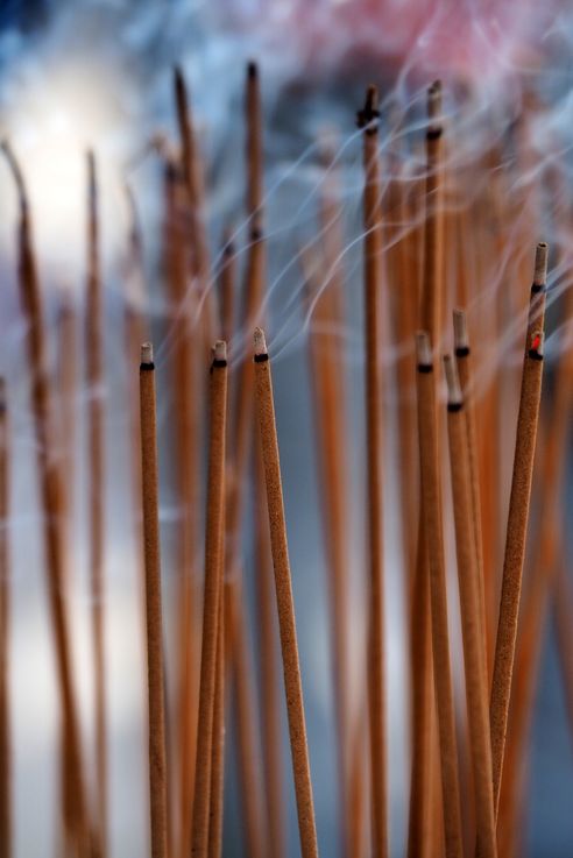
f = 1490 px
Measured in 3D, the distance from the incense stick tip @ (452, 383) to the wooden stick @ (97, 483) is 0.142 meters.
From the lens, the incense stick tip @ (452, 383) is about 0.255 meters away.
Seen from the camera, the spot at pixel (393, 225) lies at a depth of 0.355 meters.
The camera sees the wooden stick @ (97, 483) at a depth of 0.373 meters.
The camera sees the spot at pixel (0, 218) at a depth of 0.401 meters.
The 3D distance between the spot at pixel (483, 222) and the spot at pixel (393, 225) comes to 0.045 meters.
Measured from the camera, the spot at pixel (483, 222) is 0.391 meters away.
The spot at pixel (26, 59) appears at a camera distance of 0.397 meters.
